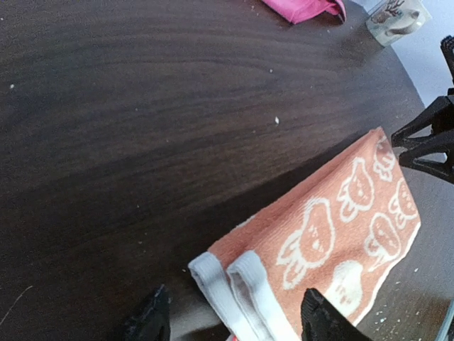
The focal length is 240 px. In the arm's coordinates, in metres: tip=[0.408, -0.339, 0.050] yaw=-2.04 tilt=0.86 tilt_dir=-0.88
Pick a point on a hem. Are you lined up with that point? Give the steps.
Hem: at (234, 324)
Going straight down, the gripper lands at: (215, 294)
Offset right in the image ≈ 0.013 m
Offset up in the image ≈ -0.018 m
Image right, in the arm's axes = (cos(yaw), sin(yaw)) = (cos(-2.04), sin(-2.04)) = (-0.452, -0.892)
Image up, in the arm's axes = (-sin(yaw), cos(yaw)) = (0.892, -0.452)
Move = offset right × image right + offset up × image up = 0.013 × (-0.452, -0.892) + (-0.018) × (0.892, -0.452) = (-0.022, -0.003) m
Goal = tip + move = (0.408, -0.339) + (-0.022, -0.003) = (0.386, -0.342) m
Length of the move = √((-0.022)² + (-0.003)²) = 0.022 m
Lined up (within 0.02 m)? 0.022 ≥ 0.02, so no
